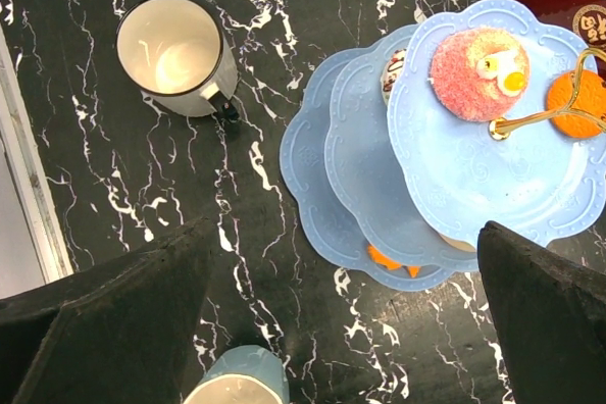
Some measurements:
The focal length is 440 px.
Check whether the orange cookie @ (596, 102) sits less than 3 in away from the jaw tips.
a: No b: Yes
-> a
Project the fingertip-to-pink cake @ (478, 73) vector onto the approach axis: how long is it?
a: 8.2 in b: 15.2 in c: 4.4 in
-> c
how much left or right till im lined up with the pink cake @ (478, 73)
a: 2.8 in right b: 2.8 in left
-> a
